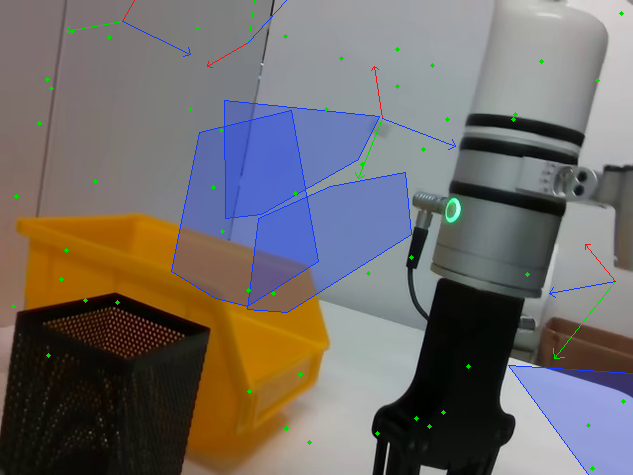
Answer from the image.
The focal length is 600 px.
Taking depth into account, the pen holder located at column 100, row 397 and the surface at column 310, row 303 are 9.8 inches apart.
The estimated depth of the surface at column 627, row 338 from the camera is 102.3 inches.
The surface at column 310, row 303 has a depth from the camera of 20.3 inches.
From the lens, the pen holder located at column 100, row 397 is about 11.3 inches away.
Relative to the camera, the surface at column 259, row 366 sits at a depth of 20.6 inches.
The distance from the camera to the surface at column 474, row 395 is 12.2 inches.
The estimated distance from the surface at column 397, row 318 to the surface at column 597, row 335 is 80.5 inches.
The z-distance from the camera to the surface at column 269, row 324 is 20.8 inches.
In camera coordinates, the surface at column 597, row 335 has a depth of 102.6 inches.
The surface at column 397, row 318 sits 35.7 inches from the camera.
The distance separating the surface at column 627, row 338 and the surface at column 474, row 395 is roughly 104.1 inches.
